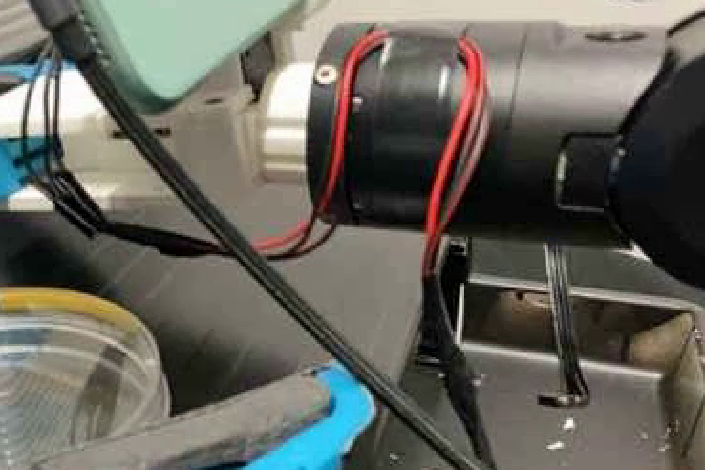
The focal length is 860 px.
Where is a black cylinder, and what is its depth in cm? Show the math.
Position in the image: (566, 86)
Edges: (487, 236), (505, 23)
Size in pixels = sqrt((505 - 487)**2 + (236 - 23)**2) = 214 px
Physical size ~ 5.0 cm
Depth = focal length * physical size / size in pixels = 860 * 5.0 / 214 = 20.1 cm
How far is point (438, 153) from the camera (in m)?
0.200
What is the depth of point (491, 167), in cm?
19.6
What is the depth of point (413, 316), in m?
0.261
